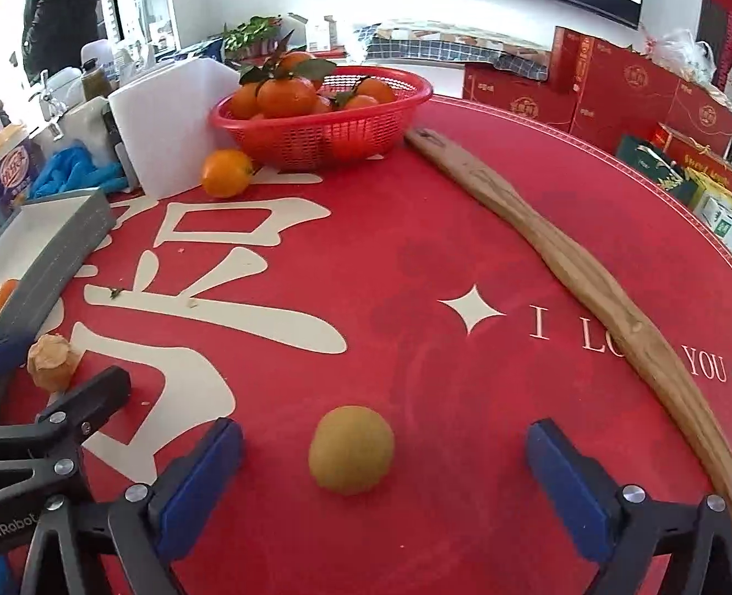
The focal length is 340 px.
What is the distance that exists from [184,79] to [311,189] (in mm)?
130

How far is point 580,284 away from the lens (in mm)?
143

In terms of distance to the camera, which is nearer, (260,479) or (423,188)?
(260,479)

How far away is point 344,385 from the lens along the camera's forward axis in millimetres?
125

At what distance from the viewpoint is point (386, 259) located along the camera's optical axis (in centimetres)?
16.7

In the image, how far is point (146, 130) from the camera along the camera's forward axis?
18.6 centimetres

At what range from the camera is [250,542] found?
0.086 metres

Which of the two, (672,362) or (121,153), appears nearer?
(672,362)

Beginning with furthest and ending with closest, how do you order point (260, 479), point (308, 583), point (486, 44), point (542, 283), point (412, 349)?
point (486, 44)
point (542, 283)
point (412, 349)
point (260, 479)
point (308, 583)

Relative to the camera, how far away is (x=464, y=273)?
160mm

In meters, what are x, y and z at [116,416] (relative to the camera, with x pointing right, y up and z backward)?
(-0.113, -0.050, -0.116)

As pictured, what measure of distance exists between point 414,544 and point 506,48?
5.178ft

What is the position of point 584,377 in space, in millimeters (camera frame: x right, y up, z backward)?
(92, -32, -119)

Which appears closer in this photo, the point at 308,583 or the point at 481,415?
the point at 308,583

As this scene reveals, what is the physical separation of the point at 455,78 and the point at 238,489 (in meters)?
1.520

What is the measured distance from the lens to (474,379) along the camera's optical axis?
0.404ft

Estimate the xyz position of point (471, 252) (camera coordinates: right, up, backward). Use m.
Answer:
(0.054, 0.024, -0.169)

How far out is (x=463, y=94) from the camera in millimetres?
1153

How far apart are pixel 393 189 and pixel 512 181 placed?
0.289 feet

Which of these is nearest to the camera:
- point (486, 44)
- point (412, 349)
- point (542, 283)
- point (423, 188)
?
point (412, 349)

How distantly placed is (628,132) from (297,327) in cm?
143.8

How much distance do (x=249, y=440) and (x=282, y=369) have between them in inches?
1.24

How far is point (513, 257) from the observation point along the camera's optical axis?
6.55 inches
